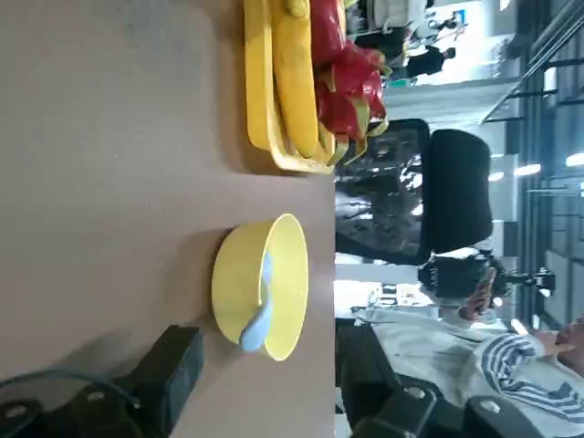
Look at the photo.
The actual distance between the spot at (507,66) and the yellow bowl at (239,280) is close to 690cm.
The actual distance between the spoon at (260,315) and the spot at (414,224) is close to 107cm.
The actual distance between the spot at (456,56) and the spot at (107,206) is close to 672cm.
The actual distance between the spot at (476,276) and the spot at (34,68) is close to 222cm.
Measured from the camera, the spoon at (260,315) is 22cm away.
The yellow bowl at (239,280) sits 25cm from the camera.
